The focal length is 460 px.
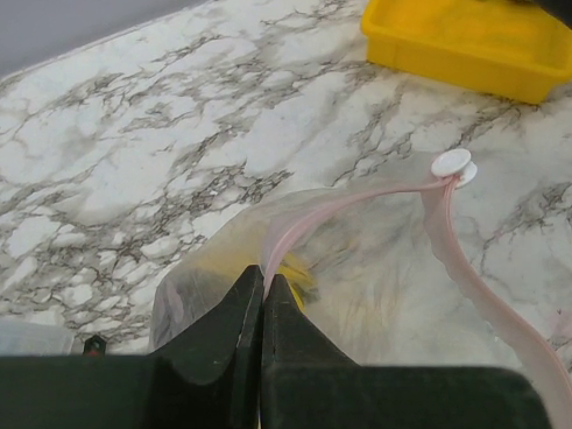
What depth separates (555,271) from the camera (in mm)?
453

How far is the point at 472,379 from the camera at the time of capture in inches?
1.25

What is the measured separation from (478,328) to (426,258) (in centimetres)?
8.2

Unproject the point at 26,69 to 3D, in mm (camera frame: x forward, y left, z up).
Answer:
(616, 353, 197)

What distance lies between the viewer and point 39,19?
587mm

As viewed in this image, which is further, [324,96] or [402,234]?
[324,96]

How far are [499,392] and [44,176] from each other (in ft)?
1.90

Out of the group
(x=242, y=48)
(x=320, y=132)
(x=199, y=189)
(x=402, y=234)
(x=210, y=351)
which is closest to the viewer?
(x=210, y=351)

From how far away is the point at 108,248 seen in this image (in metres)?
0.48

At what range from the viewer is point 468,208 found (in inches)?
19.34

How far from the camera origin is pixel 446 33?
62.2 centimetres

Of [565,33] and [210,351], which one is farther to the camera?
[565,33]

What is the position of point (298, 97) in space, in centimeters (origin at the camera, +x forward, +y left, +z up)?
(57.6, -1.6, 14.6)

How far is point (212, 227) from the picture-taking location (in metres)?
0.49

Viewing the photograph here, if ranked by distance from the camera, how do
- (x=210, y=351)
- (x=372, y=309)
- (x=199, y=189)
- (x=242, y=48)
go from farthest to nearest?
(x=242, y=48) → (x=199, y=189) → (x=372, y=309) → (x=210, y=351)

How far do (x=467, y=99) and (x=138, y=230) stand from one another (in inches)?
16.63

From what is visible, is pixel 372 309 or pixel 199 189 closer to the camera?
pixel 372 309

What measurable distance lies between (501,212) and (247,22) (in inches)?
16.68

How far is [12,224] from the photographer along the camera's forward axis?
49.5 cm

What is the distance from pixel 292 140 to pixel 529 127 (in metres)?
0.28

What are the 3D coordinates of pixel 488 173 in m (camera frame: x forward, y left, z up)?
(0.513, -0.227, 0.046)

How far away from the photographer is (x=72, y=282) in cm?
46.0

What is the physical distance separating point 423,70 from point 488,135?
0.12m
